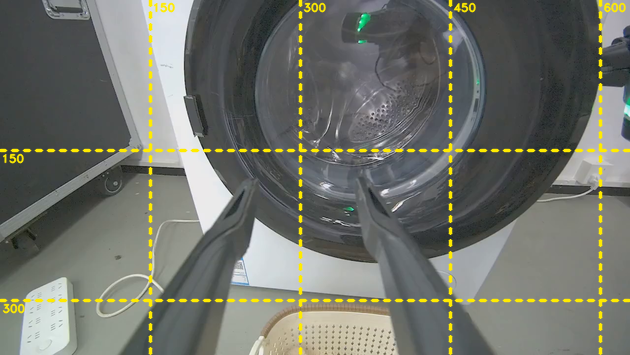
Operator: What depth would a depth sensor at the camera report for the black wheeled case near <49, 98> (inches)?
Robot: Estimated at 27.7 in.
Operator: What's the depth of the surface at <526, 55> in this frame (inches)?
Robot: I'd say 10.5 in.
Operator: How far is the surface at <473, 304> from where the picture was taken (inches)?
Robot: Looks like 22.6 in.
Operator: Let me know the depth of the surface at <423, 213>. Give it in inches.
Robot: 15.3 in.
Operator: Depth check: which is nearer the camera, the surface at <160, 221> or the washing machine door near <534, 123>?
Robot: The washing machine door near <534, 123>, I think.
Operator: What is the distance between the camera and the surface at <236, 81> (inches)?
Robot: The surface at <236, 81> sits about 13.7 in away.
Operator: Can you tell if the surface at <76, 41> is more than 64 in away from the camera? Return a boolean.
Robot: False
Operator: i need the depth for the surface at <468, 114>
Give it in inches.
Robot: Depth: 13.5 in.
